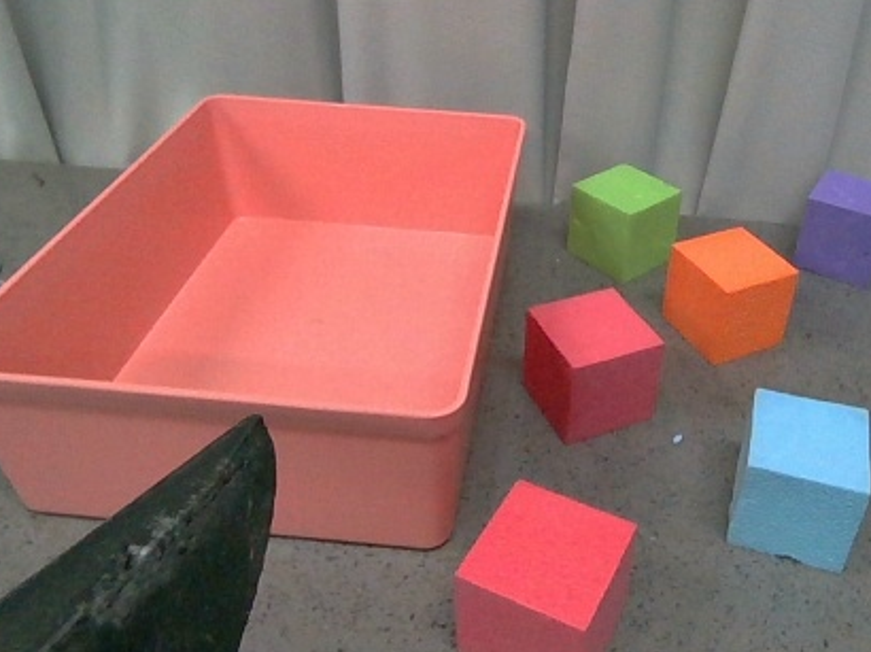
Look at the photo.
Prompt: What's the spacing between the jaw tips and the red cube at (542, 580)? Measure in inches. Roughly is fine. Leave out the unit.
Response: 10

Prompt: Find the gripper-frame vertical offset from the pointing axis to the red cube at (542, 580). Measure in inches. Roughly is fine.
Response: 8 down

